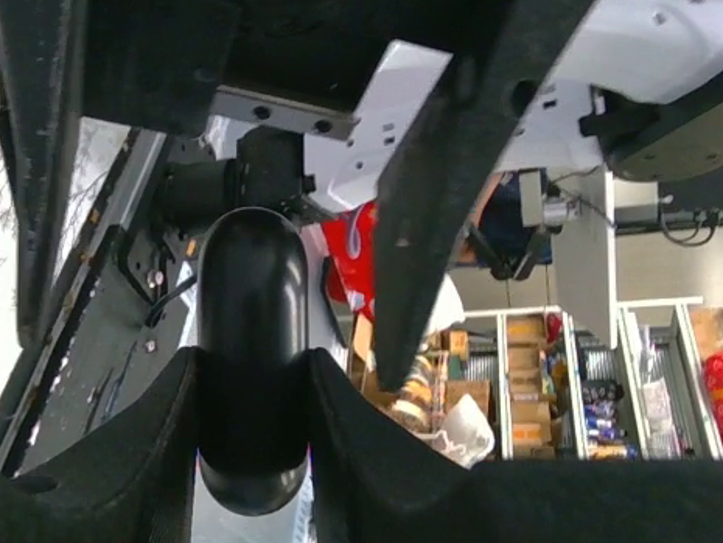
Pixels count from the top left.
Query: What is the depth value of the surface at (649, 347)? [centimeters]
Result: 425.5 centimeters from the camera.
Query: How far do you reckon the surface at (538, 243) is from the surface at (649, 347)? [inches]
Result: roughly 118.7 inches
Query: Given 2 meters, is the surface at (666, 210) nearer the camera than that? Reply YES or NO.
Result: YES.
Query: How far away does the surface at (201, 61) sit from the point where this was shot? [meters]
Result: Approximately 0.179 meters.
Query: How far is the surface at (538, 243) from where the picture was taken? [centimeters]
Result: Maybe 158.5 centimeters.
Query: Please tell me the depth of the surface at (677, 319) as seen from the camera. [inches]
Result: 170.7 inches.
